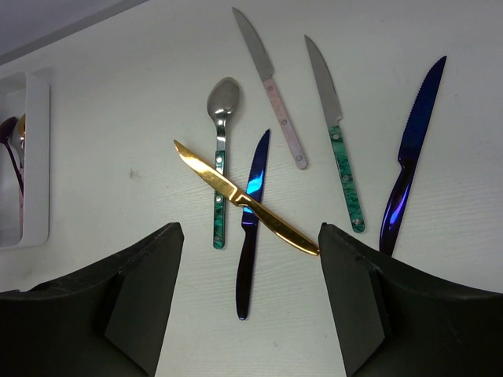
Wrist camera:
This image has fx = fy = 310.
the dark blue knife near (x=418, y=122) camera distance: 30.9 cm.
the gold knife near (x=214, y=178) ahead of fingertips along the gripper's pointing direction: 16.3 cm.
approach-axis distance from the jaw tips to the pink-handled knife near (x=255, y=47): 29.7 cm.
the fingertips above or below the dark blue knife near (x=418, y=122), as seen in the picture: Below.
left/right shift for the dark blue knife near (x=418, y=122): Right 16.9 cm.
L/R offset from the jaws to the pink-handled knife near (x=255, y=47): Right 0.6 cm.
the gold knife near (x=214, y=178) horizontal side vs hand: Left.
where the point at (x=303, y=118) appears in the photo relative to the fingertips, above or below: Above.
